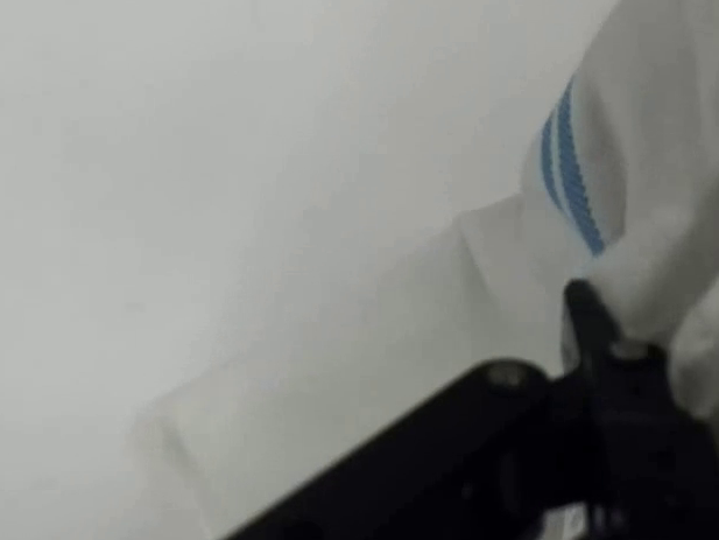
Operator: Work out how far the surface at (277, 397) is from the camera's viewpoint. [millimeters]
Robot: 359 millimeters.
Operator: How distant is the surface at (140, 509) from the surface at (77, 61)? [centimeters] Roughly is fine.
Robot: 20 centimeters.
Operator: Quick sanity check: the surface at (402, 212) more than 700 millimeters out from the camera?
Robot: No.
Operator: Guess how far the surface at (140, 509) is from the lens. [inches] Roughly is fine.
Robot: 14 inches.
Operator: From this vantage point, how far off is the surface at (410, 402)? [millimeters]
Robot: 345 millimeters.
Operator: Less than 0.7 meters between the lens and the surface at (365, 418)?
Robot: Yes.
